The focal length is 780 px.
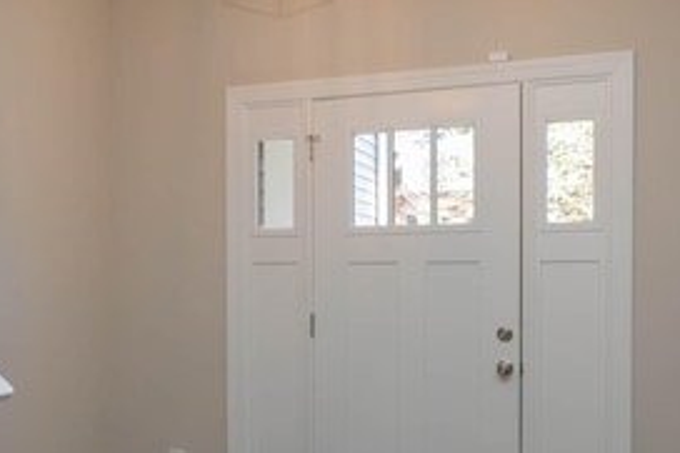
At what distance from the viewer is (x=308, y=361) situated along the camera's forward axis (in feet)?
11.7

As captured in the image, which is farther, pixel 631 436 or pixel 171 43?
pixel 171 43

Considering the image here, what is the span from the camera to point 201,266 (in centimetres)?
375

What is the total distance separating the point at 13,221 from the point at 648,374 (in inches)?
105

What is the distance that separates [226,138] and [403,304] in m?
1.16

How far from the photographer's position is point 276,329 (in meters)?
3.63

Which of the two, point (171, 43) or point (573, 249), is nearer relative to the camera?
point (573, 249)

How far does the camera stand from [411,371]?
3.42 metres

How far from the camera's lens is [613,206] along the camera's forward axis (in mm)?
3168

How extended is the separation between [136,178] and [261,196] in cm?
67

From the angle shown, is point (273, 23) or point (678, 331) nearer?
point (678, 331)

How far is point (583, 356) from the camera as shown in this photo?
3165 millimetres

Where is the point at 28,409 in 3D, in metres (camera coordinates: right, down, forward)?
(-1.33, 0.79, 3.28)

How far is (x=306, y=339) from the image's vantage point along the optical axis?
141 inches

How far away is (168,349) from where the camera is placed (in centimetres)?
379

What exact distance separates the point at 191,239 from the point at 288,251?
51cm

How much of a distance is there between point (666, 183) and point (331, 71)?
151 cm

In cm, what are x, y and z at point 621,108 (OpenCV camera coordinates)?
(112, -46, 318)

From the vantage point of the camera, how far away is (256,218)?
12.1 ft

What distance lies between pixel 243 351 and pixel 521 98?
1688 mm

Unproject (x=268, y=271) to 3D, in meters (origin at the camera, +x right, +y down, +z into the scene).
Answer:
(-0.34, 0.22, 3.66)
